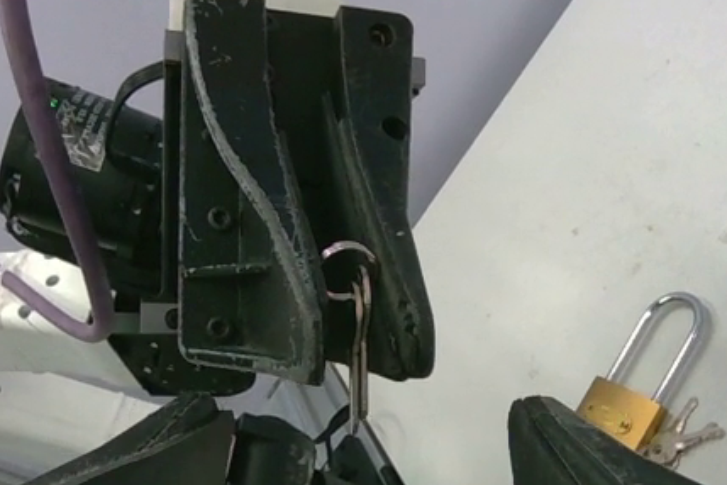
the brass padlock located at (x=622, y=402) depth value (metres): 0.449
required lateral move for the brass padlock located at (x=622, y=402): right
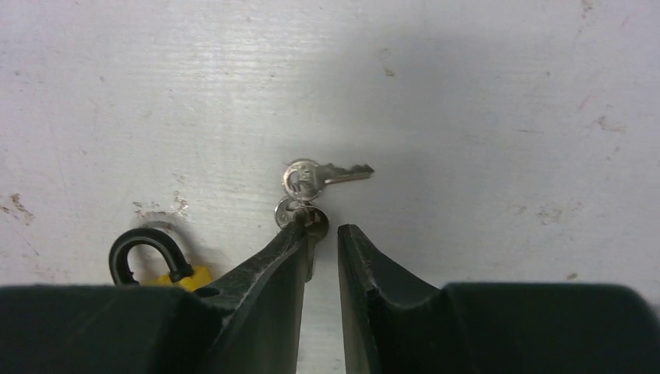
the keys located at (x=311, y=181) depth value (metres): 0.153
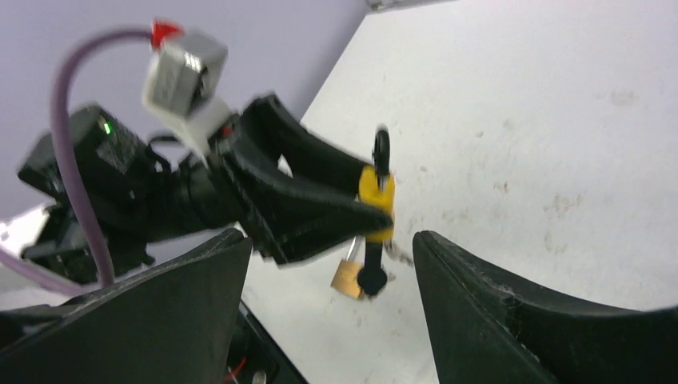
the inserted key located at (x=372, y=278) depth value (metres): 0.253
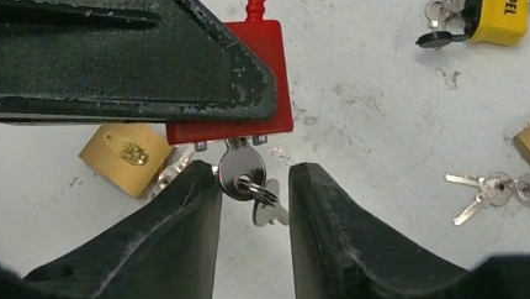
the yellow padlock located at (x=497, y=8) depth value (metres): 0.370
